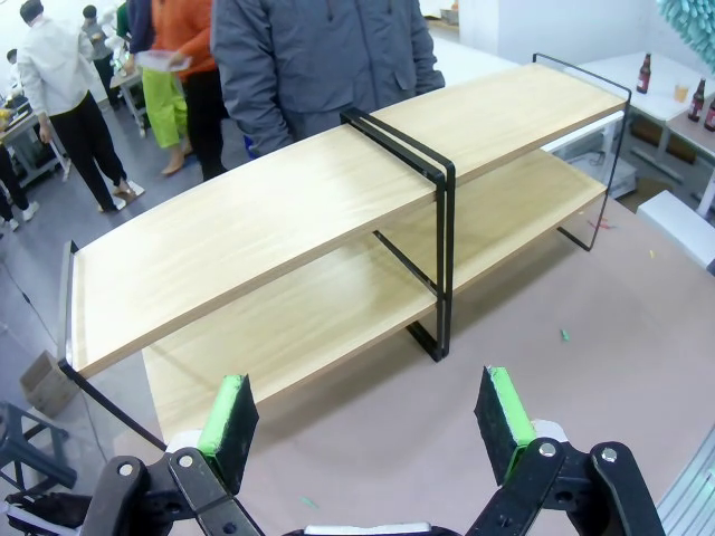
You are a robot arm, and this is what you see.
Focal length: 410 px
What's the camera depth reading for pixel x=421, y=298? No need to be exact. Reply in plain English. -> About 0.54 meters from the camera.
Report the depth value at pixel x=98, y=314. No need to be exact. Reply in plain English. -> 0.35 meters.
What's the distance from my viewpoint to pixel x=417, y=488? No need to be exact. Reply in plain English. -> It's 0.51 meters away.
